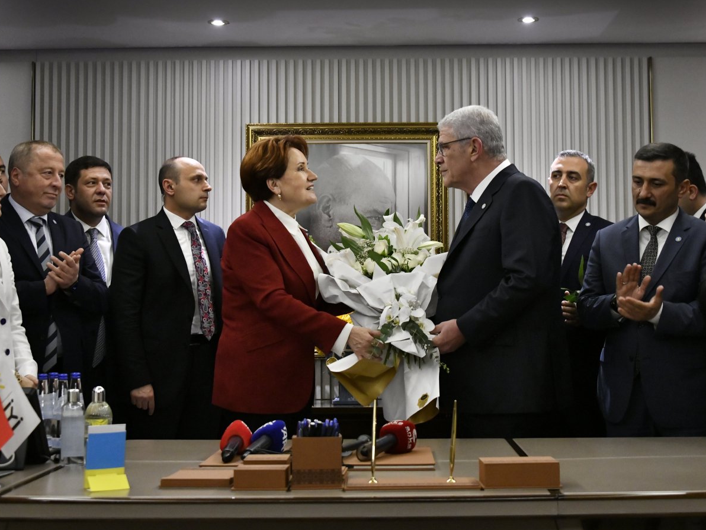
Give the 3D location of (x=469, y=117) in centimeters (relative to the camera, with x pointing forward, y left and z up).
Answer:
(310, -46, 58)

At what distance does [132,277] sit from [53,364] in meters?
0.56

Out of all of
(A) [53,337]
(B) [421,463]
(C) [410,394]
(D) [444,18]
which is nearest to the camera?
(B) [421,463]

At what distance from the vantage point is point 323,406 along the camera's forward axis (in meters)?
4.66

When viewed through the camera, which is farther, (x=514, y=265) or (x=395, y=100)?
(x=395, y=100)

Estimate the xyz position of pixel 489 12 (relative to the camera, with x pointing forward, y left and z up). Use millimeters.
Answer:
(5789, -1002, 1854)

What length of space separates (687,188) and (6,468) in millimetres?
3626

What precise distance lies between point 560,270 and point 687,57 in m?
4.53

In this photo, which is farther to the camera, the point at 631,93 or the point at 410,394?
the point at 631,93

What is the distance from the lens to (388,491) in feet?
6.26

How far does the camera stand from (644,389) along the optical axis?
309 centimetres

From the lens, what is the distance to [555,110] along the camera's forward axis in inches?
263

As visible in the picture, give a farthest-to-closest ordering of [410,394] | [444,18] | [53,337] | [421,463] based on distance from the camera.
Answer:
[444,18], [53,337], [410,394], [421,463]

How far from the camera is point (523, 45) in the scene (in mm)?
6660

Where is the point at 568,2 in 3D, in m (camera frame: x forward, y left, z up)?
(5.58, -1.53, 1.86)

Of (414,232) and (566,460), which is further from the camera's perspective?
(414,232)

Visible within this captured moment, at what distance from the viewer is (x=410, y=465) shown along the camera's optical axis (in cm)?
217

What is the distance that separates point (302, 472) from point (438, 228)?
15.5ft

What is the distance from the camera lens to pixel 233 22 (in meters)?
6.11

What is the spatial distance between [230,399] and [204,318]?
1.08 m

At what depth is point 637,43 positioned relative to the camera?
662 centimetres

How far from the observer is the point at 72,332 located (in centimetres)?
402

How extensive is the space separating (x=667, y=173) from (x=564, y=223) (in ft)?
3.10
